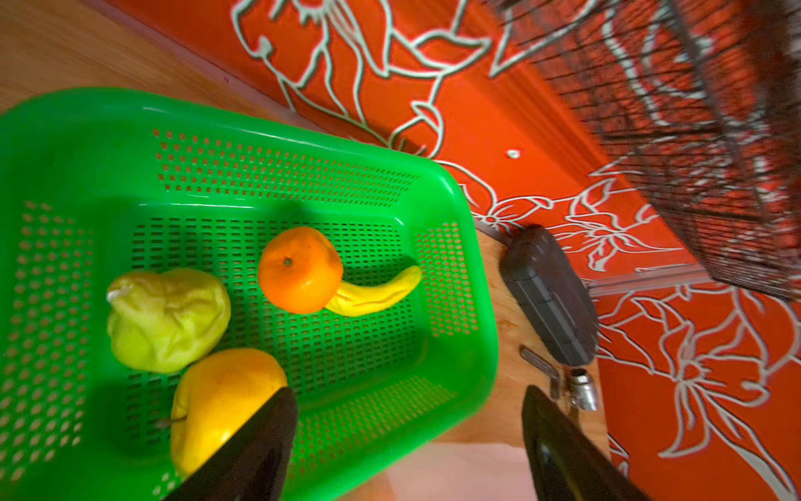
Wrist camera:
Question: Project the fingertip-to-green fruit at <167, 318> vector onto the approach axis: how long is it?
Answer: 7.8 centimeters

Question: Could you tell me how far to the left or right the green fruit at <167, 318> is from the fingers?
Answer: left 14.9 centimeters

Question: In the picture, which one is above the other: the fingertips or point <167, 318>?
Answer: point <167, 318>

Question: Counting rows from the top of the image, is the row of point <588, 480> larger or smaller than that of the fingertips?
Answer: larger

